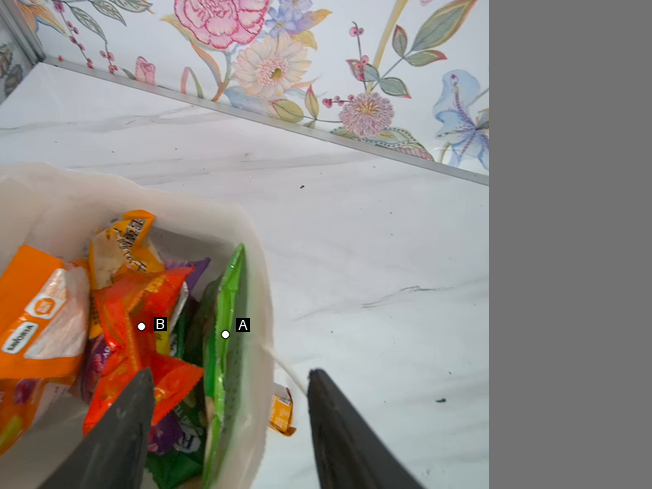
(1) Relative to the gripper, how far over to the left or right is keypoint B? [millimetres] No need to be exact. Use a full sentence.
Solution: Seen from the wrist camera, keypoint B is offset from the fingertips by 50 mm left.
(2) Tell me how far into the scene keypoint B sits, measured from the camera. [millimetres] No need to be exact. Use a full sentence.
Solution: Relative to the camera, keypoint B sits at a depth of 168 mm.
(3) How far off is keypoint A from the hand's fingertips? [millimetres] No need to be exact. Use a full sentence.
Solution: The gap between the jaw tips and keypoint A is about 95 mm.
